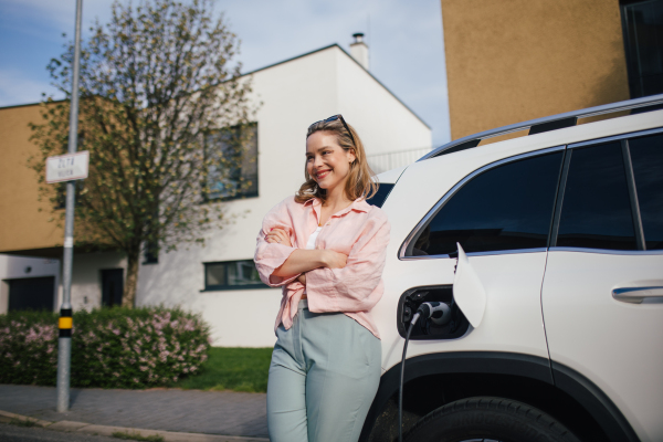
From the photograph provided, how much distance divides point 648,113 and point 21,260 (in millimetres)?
21896

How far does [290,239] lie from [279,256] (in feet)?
0.66

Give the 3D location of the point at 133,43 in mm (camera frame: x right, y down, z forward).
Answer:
(-4678, -4183, 11320)

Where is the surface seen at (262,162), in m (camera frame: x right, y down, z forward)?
(-2.01, -1.69, 13.95)

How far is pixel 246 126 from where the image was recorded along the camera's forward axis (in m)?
13.0

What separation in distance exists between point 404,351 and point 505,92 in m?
8.18

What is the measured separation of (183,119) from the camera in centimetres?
1222

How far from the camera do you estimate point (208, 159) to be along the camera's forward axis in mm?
12281

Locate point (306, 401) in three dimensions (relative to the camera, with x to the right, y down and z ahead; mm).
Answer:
(-94, 683, 1814)

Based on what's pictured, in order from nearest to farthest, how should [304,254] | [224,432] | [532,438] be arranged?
1. [532,438]
2. [304,254]
3. [224,432]

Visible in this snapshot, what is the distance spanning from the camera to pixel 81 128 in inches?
470

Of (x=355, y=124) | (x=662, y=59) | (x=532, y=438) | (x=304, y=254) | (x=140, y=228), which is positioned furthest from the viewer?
(x=355, y=124)

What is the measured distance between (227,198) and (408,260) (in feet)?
40.6

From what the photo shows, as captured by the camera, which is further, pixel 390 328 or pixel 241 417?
pixel 241 417

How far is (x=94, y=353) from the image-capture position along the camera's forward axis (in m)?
7.96

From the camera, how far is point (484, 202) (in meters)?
2.04

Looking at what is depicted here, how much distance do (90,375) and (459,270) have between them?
8.06 meters

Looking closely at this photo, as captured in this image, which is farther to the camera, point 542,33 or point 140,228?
point 140,228

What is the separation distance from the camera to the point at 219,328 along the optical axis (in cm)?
1384

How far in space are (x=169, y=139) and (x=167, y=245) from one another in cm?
298

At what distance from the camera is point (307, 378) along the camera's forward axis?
5.95 ft

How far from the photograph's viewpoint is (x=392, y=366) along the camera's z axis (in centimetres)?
194

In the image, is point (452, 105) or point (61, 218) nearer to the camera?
point (452, 105)
